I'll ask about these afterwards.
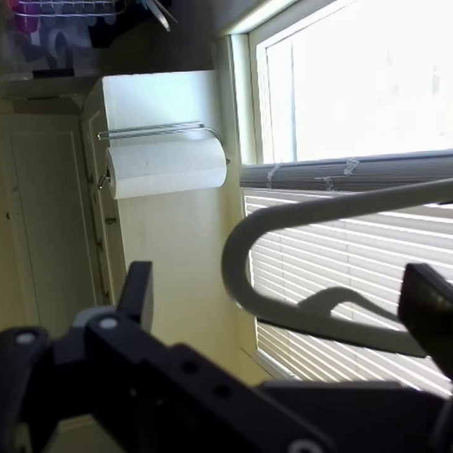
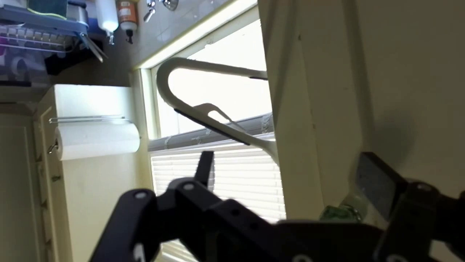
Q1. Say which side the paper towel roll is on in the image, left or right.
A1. left

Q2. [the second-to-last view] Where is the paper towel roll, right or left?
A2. left

